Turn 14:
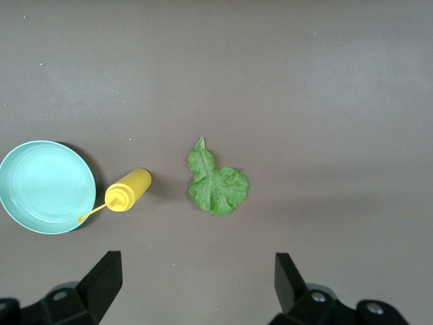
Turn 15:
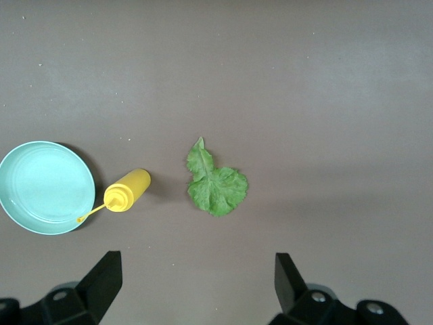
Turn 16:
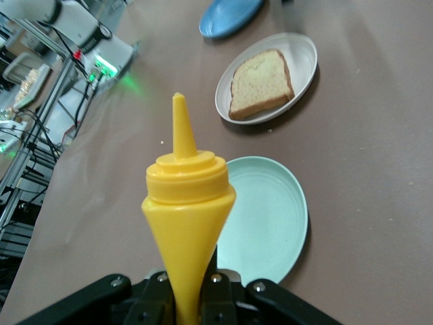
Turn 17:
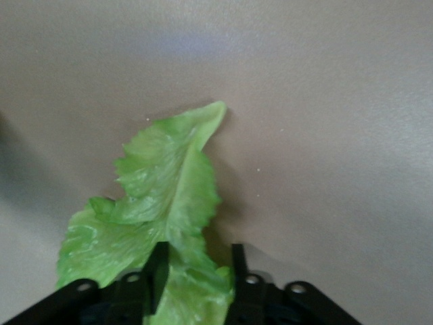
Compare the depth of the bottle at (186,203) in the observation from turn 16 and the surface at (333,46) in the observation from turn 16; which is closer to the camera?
I'd say the bottle at (186,203) in the observation from turn 16.
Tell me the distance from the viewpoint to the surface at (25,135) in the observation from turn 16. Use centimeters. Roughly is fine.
That's 141 cm.
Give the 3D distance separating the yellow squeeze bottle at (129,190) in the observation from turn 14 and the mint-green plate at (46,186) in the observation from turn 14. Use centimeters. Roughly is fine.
Roughly 25 cm.
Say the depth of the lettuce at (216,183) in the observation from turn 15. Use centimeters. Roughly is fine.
Its depth is about 55 cm.
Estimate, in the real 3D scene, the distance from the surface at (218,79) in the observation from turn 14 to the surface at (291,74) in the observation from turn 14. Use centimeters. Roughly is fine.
Roughly 15 cm.
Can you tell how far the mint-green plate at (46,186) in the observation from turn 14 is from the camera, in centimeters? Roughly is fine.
Roughly 55 cm.
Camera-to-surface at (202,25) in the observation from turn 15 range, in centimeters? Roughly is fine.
Looks like 51 cm.
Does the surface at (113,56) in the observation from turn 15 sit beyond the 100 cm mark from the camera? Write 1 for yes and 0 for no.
0
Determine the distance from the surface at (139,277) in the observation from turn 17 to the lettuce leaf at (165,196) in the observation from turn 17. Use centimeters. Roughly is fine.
About 4 cm.
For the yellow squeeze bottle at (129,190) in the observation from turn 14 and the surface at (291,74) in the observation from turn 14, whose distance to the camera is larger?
The surface at (291,74) in the observation from turn 14 is deeper.
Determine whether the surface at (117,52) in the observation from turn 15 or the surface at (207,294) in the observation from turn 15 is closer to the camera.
The nearer one is the surface at (117,52) in the observation from turn 15.
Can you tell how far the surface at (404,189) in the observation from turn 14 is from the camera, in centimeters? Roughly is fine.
About 56 cm.
